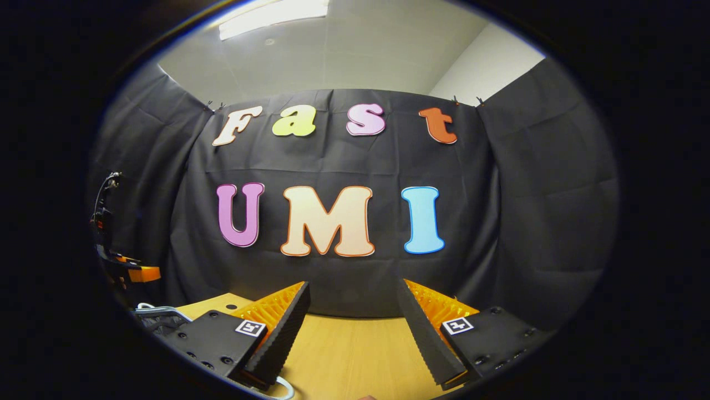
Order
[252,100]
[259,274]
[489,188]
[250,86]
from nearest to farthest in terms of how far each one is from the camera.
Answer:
1. [259,274]
2. [489,188]
3. [252,100]
4. [250,86]

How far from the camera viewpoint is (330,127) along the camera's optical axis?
0.816 m

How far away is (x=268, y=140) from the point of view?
773 mm

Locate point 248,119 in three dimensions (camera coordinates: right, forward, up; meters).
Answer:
(-0.634, 0.803, 0.569)

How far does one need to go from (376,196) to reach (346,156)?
24.8cm

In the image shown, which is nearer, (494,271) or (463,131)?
(494,271)

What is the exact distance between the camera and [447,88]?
1.478 meters

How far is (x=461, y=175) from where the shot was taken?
0.761 m

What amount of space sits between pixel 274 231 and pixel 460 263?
84.6 centimetres

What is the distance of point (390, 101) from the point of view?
2.832ft

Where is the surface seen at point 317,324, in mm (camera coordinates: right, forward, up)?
(-153, 558, -549)

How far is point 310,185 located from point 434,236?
0.581 meters

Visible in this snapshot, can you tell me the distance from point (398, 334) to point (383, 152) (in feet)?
2.946

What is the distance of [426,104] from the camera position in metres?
0.866

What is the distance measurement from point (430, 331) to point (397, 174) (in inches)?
29.84

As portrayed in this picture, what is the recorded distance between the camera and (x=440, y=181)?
757mm

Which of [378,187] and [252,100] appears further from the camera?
[252,100]

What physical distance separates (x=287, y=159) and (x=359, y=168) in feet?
1.096

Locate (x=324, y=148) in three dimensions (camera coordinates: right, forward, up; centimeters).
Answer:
(-14.3, 78.7, 29.9)

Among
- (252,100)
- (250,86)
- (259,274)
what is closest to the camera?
(259,274)

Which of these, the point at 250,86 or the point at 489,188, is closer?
the point at 489,188

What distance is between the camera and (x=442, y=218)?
71.7 cm

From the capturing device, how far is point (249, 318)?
0.076 meters
